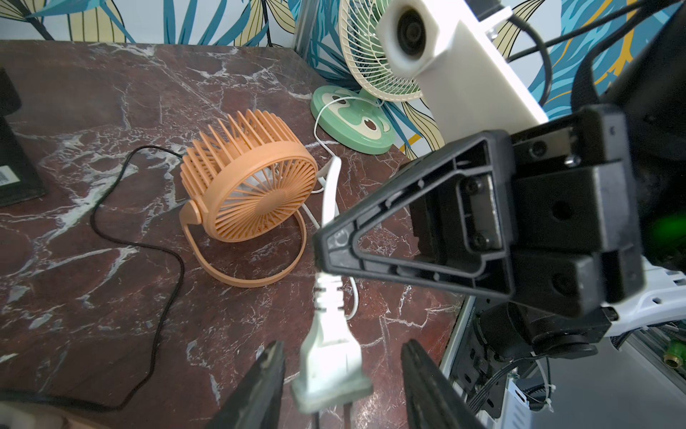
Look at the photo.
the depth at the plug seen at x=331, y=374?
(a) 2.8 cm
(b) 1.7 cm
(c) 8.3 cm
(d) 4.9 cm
c
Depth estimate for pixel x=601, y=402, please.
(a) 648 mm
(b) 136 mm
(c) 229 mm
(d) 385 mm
d
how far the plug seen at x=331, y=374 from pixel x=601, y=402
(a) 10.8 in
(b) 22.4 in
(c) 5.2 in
b
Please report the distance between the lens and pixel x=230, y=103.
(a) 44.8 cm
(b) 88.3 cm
a
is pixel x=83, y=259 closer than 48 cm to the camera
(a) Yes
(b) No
a
